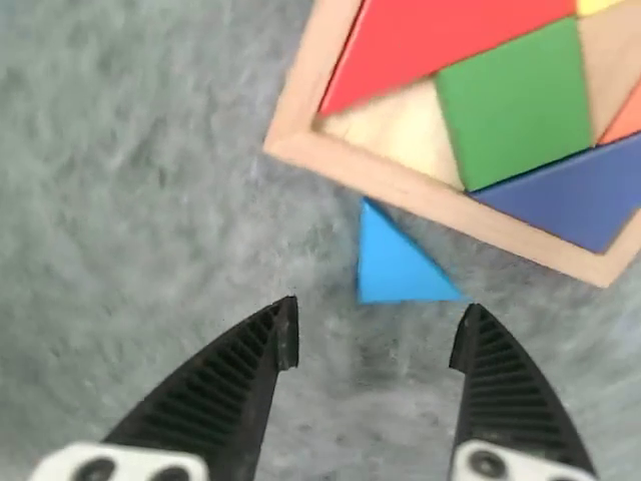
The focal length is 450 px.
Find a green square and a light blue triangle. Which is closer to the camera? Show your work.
Green square: at (515, 99), depth ≈ 12.2 cm
Light blue triangle: at (397, 273), depth ≈ 14.7 cm
Depths: 12.2 < 14.7
Answer: green square
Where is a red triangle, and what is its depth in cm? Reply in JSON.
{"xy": [402, 40], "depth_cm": 11.3}
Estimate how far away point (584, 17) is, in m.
0.11
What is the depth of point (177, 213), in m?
0.14
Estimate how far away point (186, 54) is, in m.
0.12
